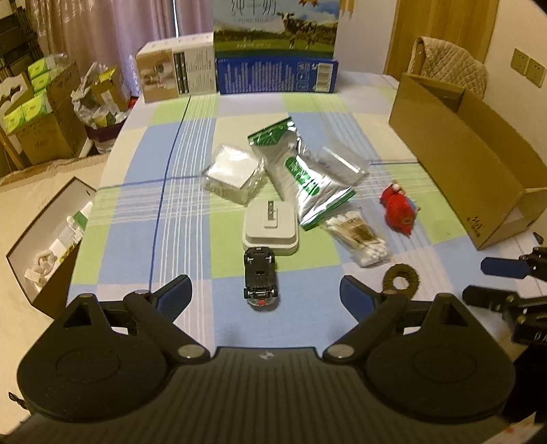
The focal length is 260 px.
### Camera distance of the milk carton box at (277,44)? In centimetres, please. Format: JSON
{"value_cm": 46}

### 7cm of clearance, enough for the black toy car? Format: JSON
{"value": true}

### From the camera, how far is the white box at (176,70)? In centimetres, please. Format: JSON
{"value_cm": 48}

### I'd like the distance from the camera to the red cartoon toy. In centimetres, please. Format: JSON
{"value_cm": 29}

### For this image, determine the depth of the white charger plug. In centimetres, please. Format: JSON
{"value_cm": 28}

